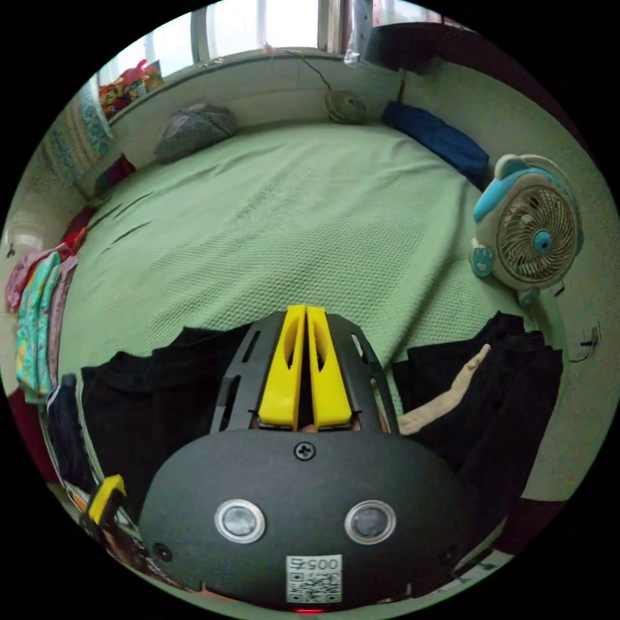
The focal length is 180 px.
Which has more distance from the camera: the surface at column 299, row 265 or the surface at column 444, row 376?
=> The surface at column 299, row 265.
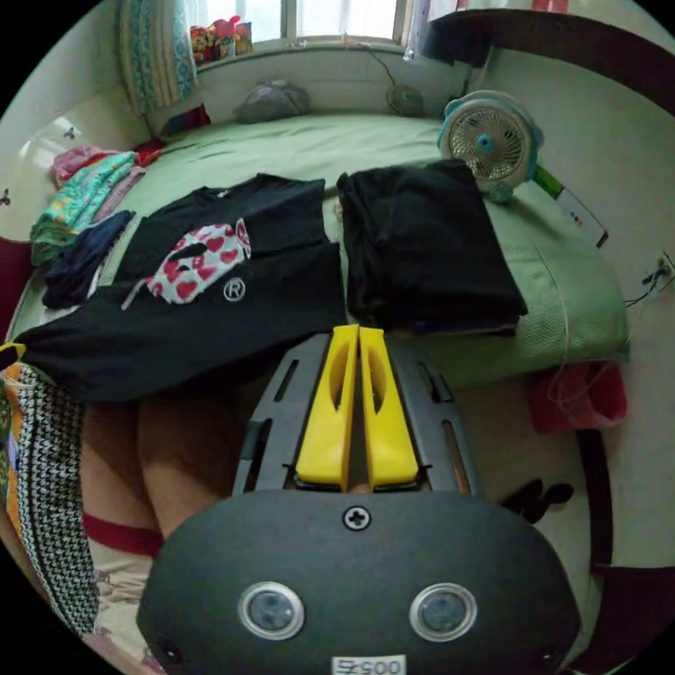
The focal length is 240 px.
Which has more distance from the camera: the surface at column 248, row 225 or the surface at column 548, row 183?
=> The surface at column 548, row 183.
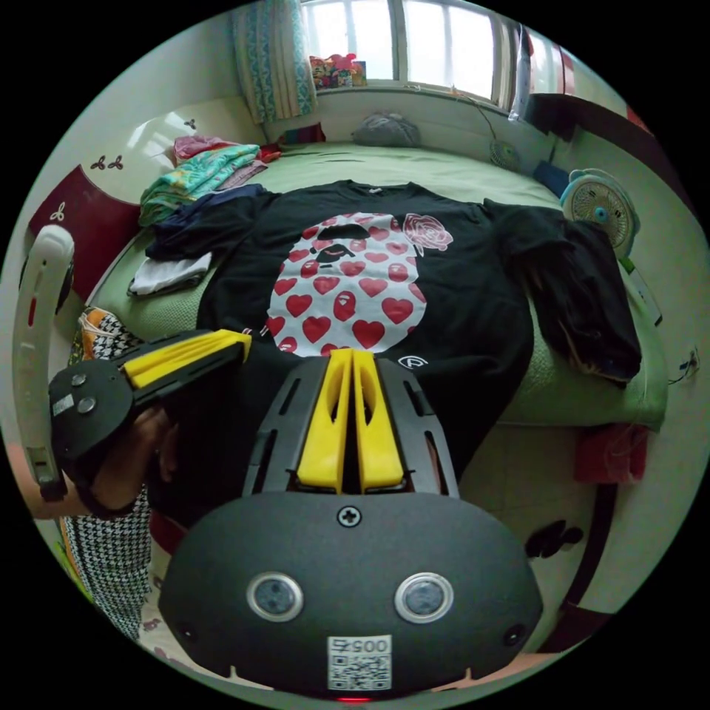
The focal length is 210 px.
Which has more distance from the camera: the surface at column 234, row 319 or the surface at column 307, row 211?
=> The surface at column 307, row 211.
